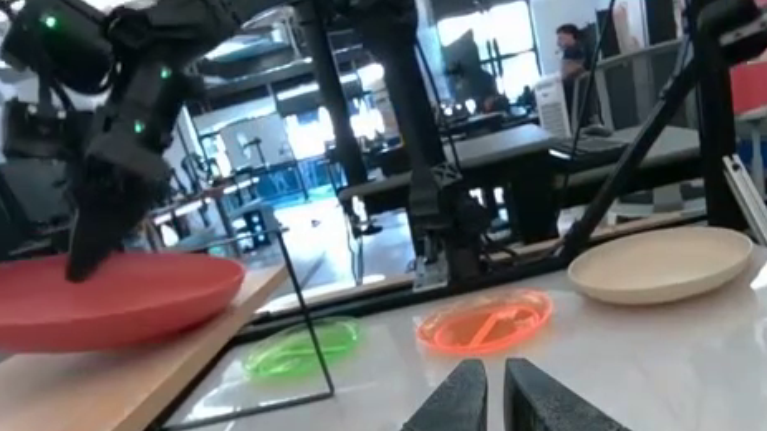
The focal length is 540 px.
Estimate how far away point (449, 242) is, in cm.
76.7
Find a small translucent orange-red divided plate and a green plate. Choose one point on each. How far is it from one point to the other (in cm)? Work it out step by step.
Small translucent orange-red divided plate: at (492, 320), depth ≈ 62.6 cm
Green plate: at (282, 358), depth ≈ 68.0 cm
Difference in the image plane ≈ 26.7 cm
Depth difference = 68.0 - 62.6 = 5.4 cm
Straight-line distance = √(difference in the image plane² + depth difference²) = √(26.7² + 5.4²) = 27.2 cm
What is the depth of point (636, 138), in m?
0.72
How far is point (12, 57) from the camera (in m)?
0.41
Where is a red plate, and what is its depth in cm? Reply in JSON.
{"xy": [9, 309], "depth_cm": 38.3}
